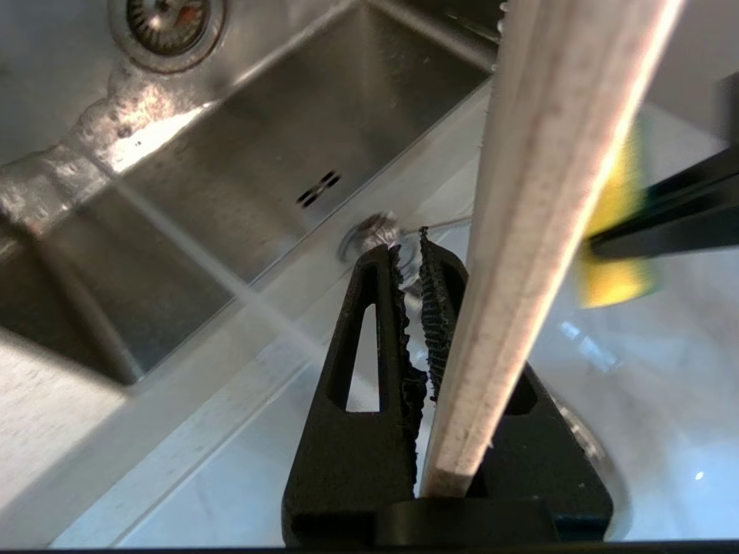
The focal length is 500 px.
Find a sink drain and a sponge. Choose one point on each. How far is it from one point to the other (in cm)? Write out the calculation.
Sink drain: at (165, 29), depth ≈ 45.9 cm
Sponge: at (616, 279), depth ≈ 21.2 cm
Gap across the image ≈ 37.6 cm
Depth gap = 45.9 − 21.2 = 24.7 cm
Straight-line distance = √(gap across the image² + depth gap²) = √(37.6² + 24.7²) = 45.0 cm
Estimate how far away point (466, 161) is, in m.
0.603
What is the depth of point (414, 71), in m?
0.552
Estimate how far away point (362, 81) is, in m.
0.550
